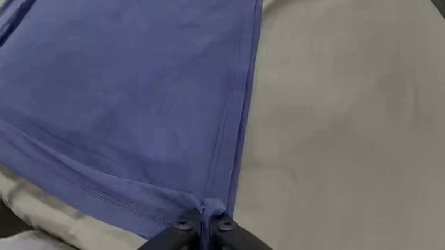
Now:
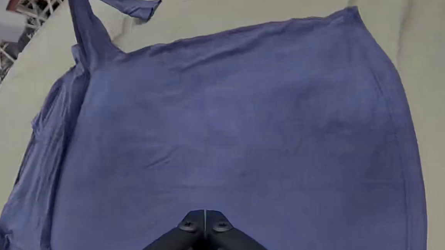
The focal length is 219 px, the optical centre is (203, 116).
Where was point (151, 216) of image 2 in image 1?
[49, 70]
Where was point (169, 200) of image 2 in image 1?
[65, 60]
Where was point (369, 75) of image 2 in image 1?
[239, 12]
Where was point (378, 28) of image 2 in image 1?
out of view
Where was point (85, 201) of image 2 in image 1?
[10, 64]
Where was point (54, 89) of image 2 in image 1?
out of view
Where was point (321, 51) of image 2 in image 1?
out of view
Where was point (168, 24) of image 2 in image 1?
out of view
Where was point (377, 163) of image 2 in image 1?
[213, 60]
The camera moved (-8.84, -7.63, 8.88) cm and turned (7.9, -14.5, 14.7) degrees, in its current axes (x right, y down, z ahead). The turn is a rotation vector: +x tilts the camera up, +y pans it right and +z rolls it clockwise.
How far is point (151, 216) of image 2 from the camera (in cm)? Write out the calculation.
In image 1: (49, 70)
Lens distortion: too large to triangulate
Depth ≈ 19.4 cm
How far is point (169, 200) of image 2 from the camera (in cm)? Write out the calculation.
In image 1: (65, 60)
Lens distortion: too large to triangulate
Depth ≈ 19.7 cm
